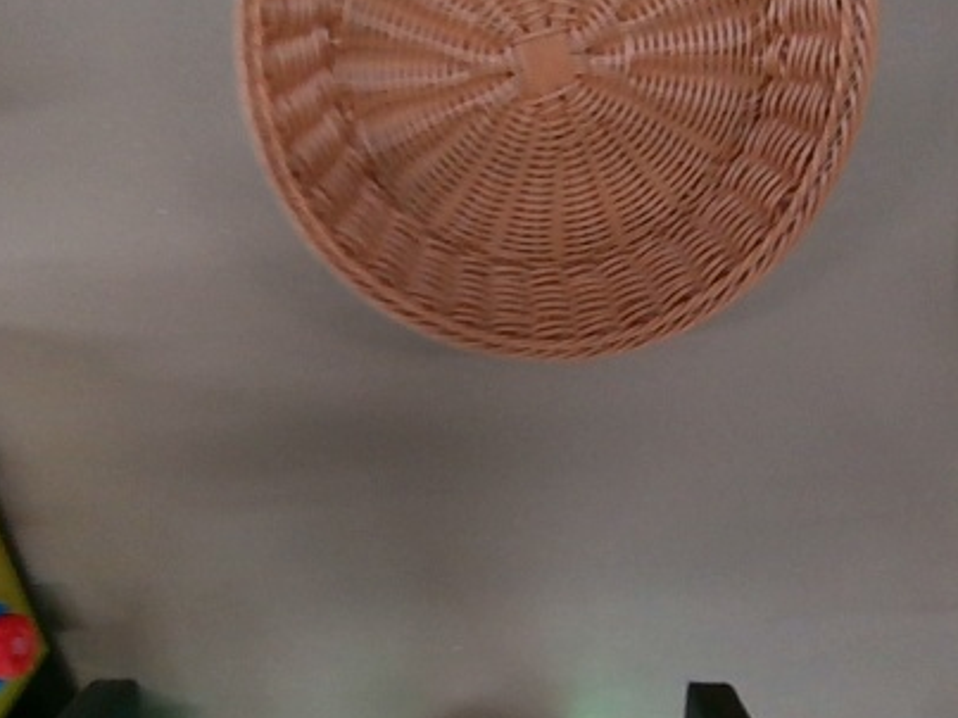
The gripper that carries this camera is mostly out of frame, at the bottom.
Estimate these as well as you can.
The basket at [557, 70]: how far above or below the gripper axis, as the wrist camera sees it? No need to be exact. Up by 166 mm
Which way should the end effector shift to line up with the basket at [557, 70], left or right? Right
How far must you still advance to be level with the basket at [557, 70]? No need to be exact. 331 mm
